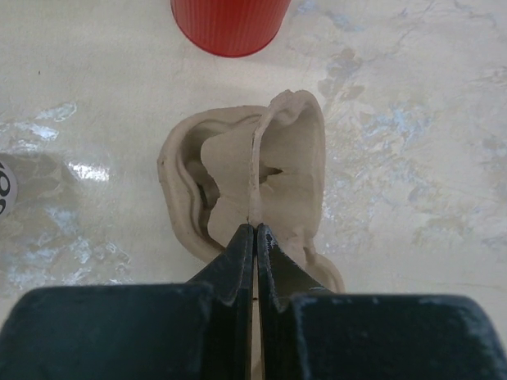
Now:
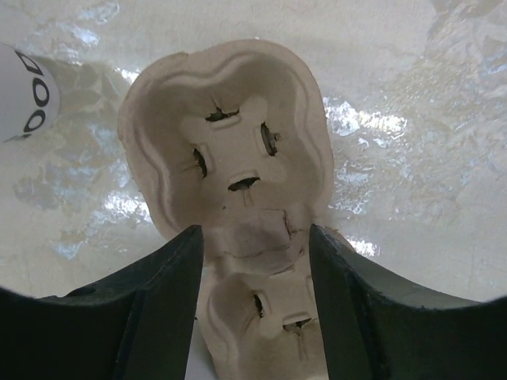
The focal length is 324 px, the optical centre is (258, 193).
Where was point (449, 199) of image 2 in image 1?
[363, 230]
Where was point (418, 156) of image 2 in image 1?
[334, 199]
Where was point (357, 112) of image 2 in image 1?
hidden
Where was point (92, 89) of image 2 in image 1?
[51, 177]
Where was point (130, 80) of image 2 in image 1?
[88, 166]
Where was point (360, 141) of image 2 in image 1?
hidden
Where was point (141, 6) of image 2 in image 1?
[96, 105]
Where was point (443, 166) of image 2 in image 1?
[353, 205]
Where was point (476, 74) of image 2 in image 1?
[360, 136]
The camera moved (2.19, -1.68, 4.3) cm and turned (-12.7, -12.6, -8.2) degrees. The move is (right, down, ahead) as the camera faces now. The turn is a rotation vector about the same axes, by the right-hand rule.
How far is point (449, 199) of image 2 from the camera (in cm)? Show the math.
Match in image 1: (363, 230)
Lens distortion: small
Corrected for the turn = (363, 230) rotated by (12.7, 12.6, 8.2) degrees = (446, 179)
Disparity in y = 179 - 199 = -20 px
Pixels from centre = 179 - 193 = -14 px
Depth = (focal length · move down - pixels from centre · move ahead) / disparity = (324 · (-1.68) - (-14) · 4.3) / (-20) = (-544.32 - (-60.2)) / (-20) = -484.12 / (-20) = 24.2 cm
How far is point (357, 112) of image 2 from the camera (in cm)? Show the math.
Match in image 1: hidden, so can't triangulate
Depth by eye ≈ 23.6 cm
